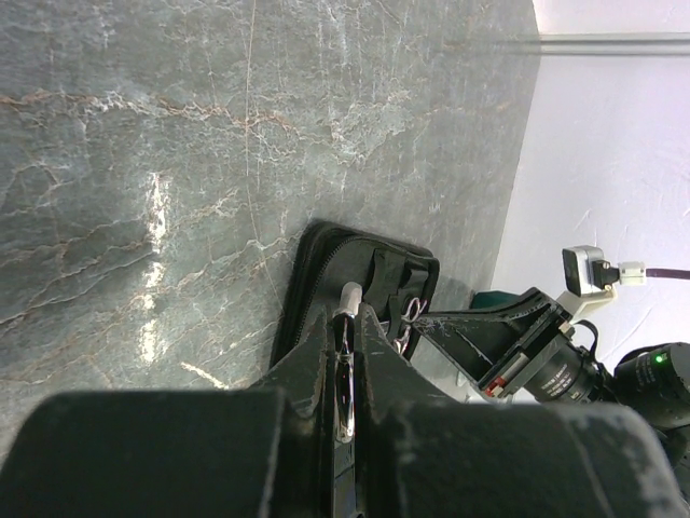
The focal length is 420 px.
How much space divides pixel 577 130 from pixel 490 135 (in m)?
0.362

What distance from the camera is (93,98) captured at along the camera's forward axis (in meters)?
0.112

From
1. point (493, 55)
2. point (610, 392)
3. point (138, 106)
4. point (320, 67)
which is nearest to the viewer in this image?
point (138, 106)

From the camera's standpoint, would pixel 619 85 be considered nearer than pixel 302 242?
No

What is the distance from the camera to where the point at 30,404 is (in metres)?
0.115

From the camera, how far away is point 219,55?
0.474 ft

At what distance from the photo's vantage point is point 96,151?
4.55 inches

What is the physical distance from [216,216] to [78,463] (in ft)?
0.449

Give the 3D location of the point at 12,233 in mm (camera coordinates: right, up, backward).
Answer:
(-83, 7, -102)

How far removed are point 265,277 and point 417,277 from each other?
0.187 metres

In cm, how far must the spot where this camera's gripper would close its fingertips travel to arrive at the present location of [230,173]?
6.9

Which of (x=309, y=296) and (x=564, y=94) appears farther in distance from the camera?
(x=564, y=94)

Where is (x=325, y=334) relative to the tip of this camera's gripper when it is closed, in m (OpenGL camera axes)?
(-0.005, -0.001, 0.037)

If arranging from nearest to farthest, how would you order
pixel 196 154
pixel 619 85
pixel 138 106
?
pixel 138 106 < pixel 196 154 < pixel 619 85

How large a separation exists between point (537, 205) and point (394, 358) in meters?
0.817

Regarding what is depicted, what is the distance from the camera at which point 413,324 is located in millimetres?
375

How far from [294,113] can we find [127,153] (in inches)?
3.25

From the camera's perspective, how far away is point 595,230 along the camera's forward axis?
0.780 metres

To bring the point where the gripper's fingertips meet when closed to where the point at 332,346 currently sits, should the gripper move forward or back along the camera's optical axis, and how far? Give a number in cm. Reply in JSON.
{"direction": "back", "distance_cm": 4.6}

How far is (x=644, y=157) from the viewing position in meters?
0.740

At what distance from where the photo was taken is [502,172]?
67.5cm

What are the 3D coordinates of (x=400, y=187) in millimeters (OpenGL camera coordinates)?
(36, 54, -312)

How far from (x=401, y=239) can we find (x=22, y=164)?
26.6 centimetres

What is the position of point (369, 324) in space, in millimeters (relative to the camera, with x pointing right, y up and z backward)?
(5, -18, -119)

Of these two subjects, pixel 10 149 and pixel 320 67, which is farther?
pixel 320 67

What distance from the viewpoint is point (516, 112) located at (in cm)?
66.5

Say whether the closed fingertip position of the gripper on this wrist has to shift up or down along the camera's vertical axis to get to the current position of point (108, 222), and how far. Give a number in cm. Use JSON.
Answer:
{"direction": "up", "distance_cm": 3.0}
